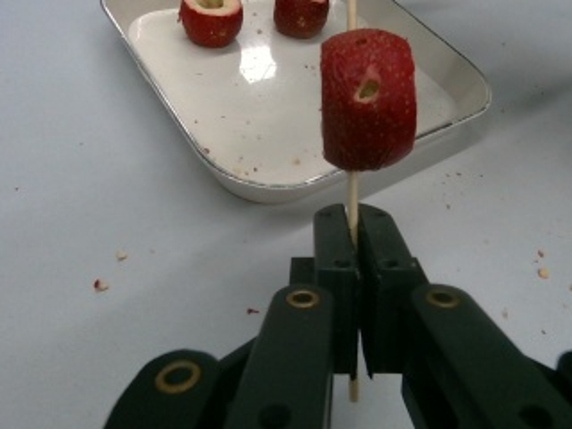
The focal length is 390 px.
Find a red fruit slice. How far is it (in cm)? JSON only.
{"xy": [369, 109], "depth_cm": 7.5}
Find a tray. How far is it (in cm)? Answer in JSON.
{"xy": [236, 92], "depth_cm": 17.5}
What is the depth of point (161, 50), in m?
0.183
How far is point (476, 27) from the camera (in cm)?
26.6
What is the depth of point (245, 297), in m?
0.125
